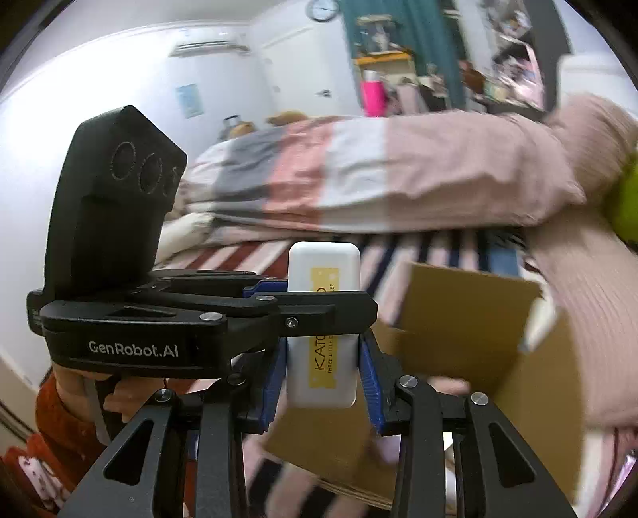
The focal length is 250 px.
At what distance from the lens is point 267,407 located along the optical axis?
0.226ft

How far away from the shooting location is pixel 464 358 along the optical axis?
8.09 inches

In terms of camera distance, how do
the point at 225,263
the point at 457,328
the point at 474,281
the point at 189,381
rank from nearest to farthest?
the point at 474,281, the point at 457,328, the point at 189,381, the point at 225,263

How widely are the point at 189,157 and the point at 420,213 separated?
2498 millimetres

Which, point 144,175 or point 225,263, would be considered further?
point 225,263

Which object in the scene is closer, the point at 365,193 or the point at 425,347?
the point at 425,347

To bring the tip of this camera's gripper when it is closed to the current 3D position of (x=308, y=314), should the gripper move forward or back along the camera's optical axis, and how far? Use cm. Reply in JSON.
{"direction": "back", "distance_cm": 4.1}

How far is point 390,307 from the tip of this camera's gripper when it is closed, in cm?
28.8

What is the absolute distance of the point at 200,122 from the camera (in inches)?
81.92

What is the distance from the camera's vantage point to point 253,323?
73 millimetres

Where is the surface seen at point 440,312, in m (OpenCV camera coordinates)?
(0.109, 0.037, 0.199)

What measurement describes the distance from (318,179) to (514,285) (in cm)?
50.8

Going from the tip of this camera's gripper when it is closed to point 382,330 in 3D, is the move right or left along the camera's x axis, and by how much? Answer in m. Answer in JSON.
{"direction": "right", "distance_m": 0.057}

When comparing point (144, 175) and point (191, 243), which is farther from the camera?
point (191, 243)

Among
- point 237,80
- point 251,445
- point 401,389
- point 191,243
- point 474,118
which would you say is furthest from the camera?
point 237,80

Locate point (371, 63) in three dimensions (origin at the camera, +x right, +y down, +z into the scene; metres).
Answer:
(0.566, -2.240, 1.886)

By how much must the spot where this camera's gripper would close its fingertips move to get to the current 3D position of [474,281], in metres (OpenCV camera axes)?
(0.129, -0.028, 0.046)

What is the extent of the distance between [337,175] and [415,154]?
0.19 m

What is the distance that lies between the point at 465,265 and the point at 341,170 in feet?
1.13

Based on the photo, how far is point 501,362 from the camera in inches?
7.14

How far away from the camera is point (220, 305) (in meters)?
0.07

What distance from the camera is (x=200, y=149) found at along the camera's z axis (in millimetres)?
2175

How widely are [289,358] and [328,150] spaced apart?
0.59 meters

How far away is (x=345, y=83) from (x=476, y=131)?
273.8cm

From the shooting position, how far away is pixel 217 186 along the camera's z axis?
68.0 centimetres

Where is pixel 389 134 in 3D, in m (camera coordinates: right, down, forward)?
(0.176, -0.344, 0.527)

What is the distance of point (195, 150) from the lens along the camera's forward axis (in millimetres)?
2137
